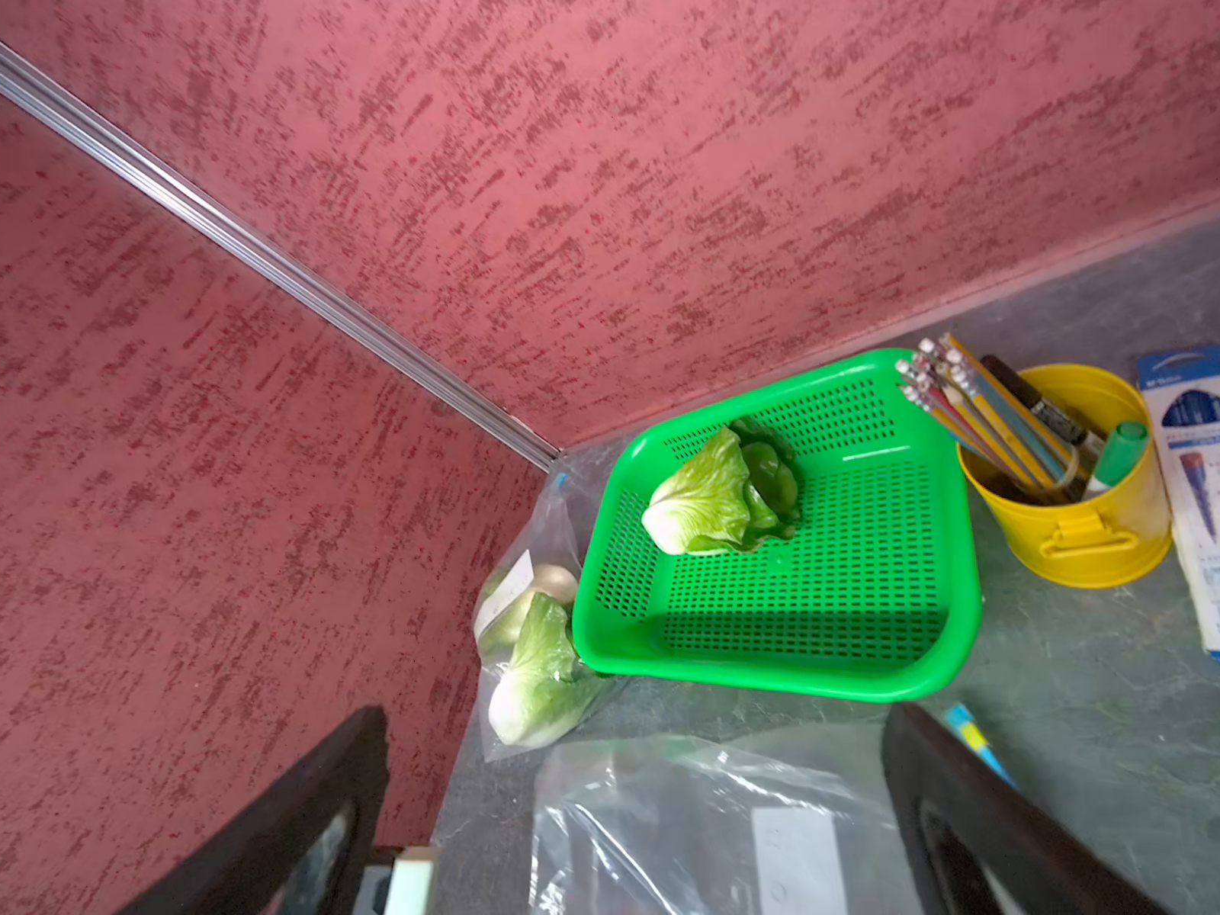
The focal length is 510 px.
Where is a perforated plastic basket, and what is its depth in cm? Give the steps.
Position in the image: (845, 614)
Edge pixels: (746, 394), (787, 691)
Apparent size = √((787 - 746)² + (691 - 394)²) = 300 px
Actual size ≈ 26.8 cm
Depth = focal length · actual size / apparent size = 510 · 26.8 / 300 = 45.6 cm
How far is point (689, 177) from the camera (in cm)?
50.5
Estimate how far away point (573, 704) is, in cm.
55.4
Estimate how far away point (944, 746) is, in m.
0.08
